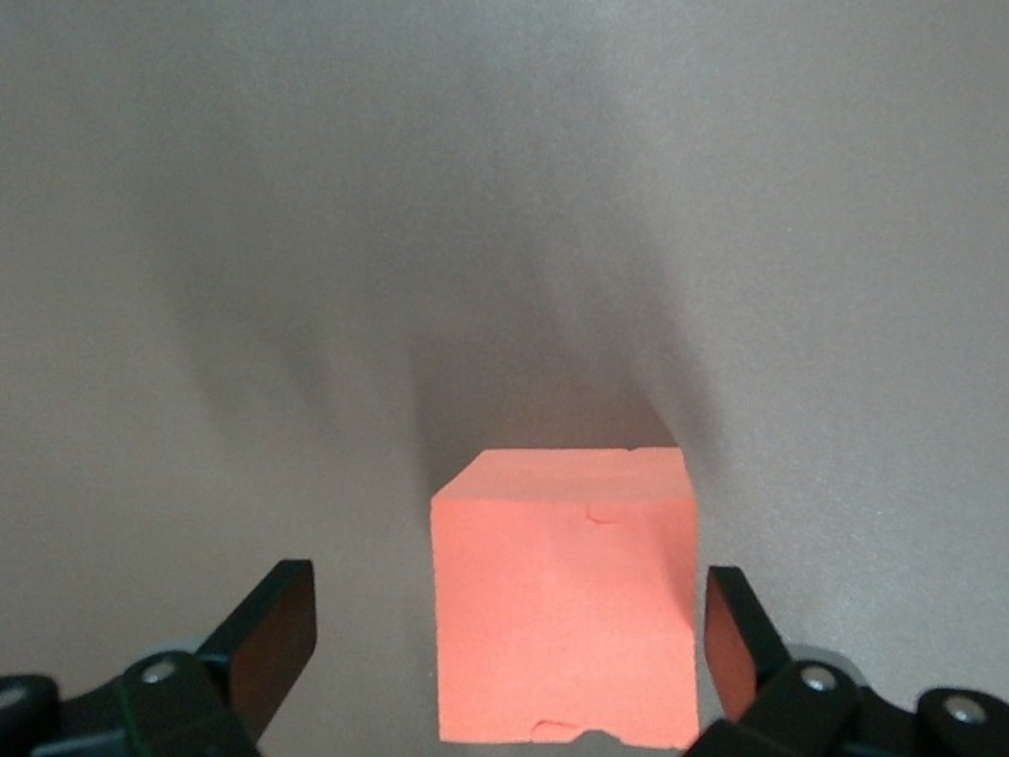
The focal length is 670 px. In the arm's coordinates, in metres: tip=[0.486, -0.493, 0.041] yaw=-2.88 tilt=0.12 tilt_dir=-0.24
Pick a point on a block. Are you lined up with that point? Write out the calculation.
Block: at (567, 593)
Where the gripper would land: (511, 604)
Offset right in the image ≈ 0.015 m
Offset up in the image ≈ 0.009 m
Image right, in the arm's axes = (cos(yaw), sin(yaw)) = (cos(-2.88), sin(-2.88)) = (-0.966, -0.259)
Image up, in the arm's axes = (-sin(yaw), cos(yaw)) = (0.259, -0.966)
Move = offset right * image right + offset up * image up = 0.015 * (-0.966, -0.259) + 0.009 * (0.259, -0.966) = (-0.012, -0.013) m
Goal = tip + move = (0.486, -0.493) + (-0.012, -0.013) = (0.474, -0.506) m
Length of the move = sqrt((-0.012)^2 + (-0.013)^2) = 0.018 m
Lined up (within 0.02 m)? 0.018 < 0.02, so yes
